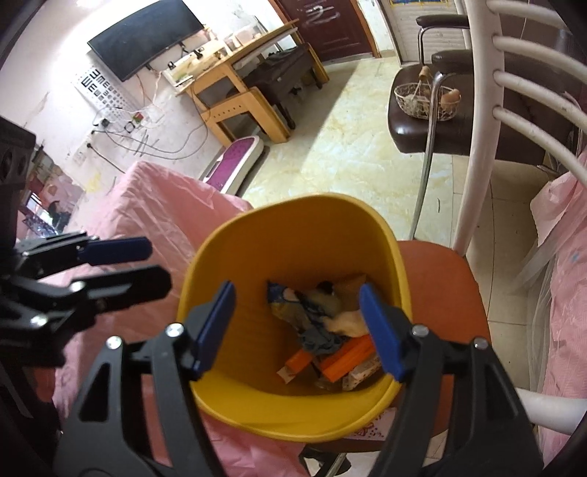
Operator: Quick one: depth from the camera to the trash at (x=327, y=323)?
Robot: The trash at (x=327, y=323) sits about 29.7cm away.
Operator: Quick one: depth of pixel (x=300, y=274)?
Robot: Pixel (x=300, y=274) sits about 31.7cm away.
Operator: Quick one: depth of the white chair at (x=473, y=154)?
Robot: The white chair at (x=473, y=154) sits about 18.2cm away.
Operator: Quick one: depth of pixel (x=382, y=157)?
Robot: Pixel (x=382, y=157) sits about 105.5cm away.
